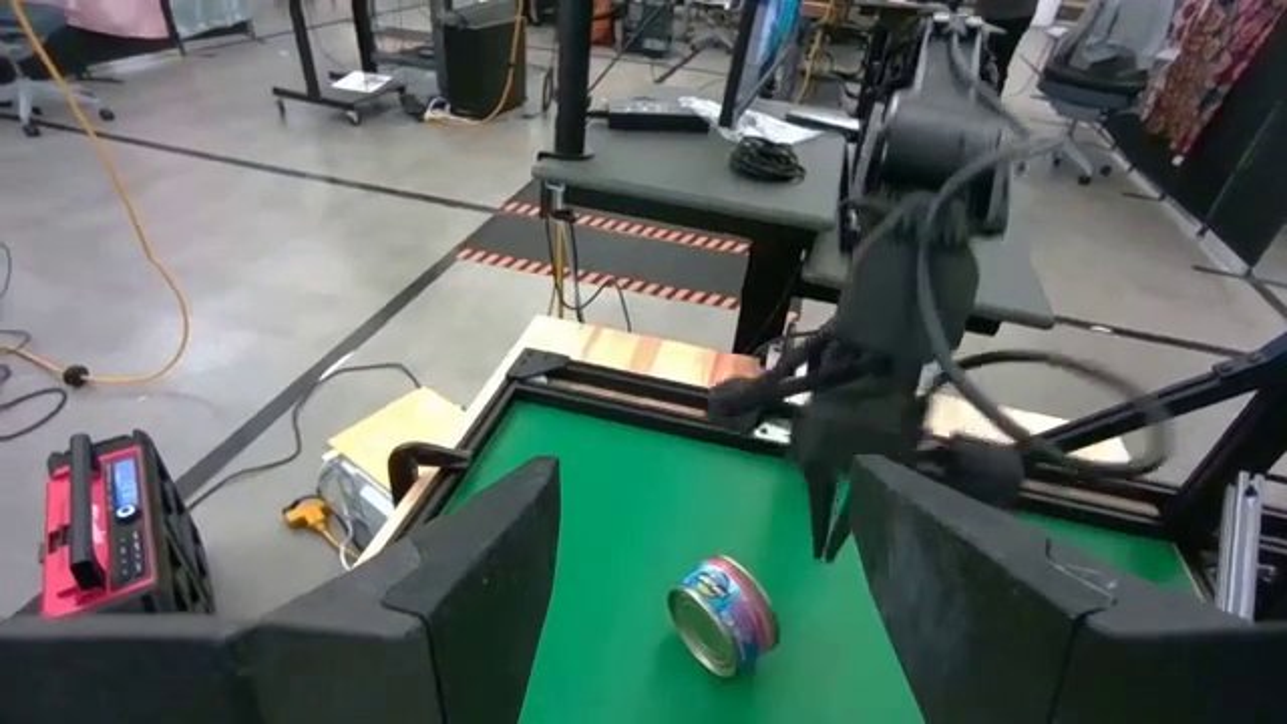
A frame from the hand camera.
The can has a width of 3.1 inches.
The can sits 18.5 inches from the camera.
